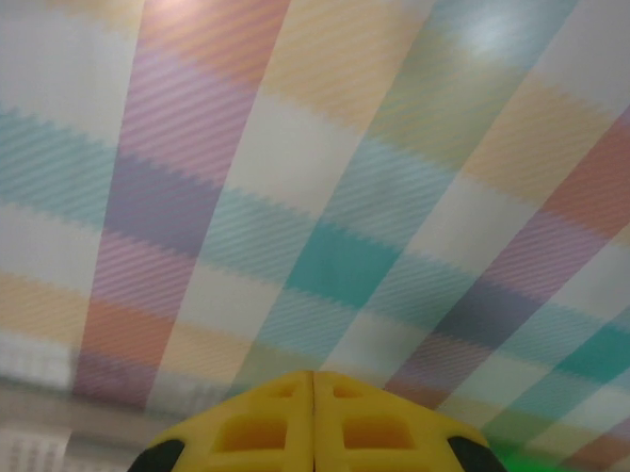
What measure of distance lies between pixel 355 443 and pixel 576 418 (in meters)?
0.644

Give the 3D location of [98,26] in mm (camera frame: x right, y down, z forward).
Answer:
(-146, -141, 277)

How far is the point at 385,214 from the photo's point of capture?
0.371 metres

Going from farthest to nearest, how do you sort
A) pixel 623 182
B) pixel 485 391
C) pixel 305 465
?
pixel 485 391 → pixel 623 182 → pixel 305 465

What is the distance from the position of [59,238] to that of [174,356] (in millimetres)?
182

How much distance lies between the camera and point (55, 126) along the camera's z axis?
0.316 m

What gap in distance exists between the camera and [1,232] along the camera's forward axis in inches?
14.63

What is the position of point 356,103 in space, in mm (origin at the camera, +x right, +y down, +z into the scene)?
(31, -99, 312)

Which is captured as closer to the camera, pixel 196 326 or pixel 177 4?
pixel 177 4

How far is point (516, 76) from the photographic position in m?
0.303

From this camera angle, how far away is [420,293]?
0.428 m

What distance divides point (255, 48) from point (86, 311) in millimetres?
321

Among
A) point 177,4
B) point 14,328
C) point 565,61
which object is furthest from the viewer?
point 14,328

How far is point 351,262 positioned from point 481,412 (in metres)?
0.322

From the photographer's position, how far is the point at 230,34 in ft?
0.926

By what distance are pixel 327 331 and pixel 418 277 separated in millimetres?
117

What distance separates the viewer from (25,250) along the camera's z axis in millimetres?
384

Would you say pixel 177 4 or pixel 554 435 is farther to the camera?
pixel 554 435

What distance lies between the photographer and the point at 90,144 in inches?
12.82

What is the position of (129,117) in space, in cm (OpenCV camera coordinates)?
(-14.1, -9.0, 31.4)

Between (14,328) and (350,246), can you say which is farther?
(14,328)

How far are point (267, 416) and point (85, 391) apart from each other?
1.766 ft

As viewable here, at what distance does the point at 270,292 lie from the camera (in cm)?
42.2
